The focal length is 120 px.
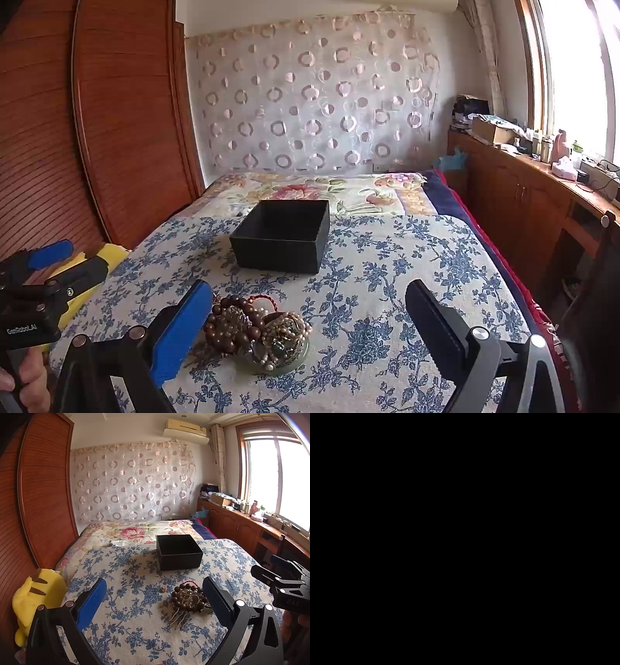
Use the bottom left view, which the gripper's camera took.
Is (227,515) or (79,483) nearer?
(227,515)

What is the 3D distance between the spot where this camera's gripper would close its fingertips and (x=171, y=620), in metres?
0.15

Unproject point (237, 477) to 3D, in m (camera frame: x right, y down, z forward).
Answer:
(1.425, -1.164, 1.453)

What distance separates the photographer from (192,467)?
1.85m

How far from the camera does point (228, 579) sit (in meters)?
0.30

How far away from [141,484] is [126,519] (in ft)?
2.31

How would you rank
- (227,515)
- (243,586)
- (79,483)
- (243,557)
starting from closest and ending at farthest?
1. (243,586)
2. (243,557)
3. (227,515)
4. (79,483)

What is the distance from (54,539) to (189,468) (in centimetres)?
232.8

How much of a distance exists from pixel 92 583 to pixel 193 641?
291 millimetres

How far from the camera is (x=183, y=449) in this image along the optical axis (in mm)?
1645

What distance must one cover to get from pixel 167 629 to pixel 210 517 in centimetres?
205.3

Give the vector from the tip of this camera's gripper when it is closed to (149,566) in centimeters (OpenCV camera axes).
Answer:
(-1.8, 3.3, 23.6)

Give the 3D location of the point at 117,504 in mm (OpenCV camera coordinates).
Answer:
(-676, -725, 1992)

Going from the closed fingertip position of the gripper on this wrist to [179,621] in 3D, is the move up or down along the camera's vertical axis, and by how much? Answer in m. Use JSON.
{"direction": "down", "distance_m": 0.125}

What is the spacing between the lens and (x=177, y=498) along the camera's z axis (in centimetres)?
210.7

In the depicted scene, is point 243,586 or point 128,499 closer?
point 243,586

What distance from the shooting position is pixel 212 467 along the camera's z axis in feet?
6.16

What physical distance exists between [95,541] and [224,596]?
1134 millimetres

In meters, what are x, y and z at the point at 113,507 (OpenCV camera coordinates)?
(-0.747, -0.684, 2.000)

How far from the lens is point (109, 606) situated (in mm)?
238

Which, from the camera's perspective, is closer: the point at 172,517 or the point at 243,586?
the point at 243,586

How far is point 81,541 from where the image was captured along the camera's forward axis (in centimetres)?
99.3

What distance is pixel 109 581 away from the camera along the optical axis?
30.8 centimetres

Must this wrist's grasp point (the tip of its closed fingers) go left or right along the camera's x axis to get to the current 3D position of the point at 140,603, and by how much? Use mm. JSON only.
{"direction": "left", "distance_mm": 33}

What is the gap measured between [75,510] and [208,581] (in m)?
2.45

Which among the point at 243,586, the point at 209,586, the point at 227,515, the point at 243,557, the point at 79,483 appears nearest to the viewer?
the point at 209,586

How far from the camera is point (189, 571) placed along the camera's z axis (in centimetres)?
34.4
